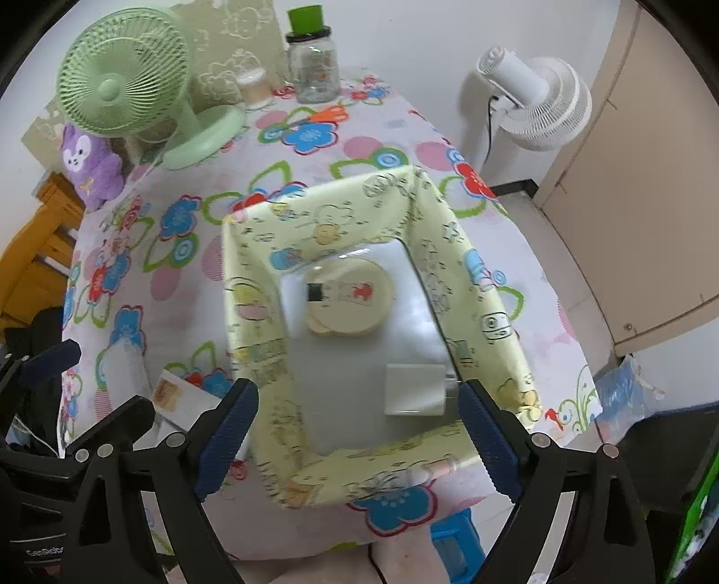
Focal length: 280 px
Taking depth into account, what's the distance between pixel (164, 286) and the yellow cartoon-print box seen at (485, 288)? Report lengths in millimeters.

339 millimeters

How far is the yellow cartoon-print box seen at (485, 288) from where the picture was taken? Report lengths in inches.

5.9 inches

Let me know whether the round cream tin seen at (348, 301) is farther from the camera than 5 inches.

yes

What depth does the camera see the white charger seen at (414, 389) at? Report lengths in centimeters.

19.5 centimeters

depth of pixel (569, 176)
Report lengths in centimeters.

84.4 centimeters

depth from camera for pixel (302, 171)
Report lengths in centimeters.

32.0 centimeters

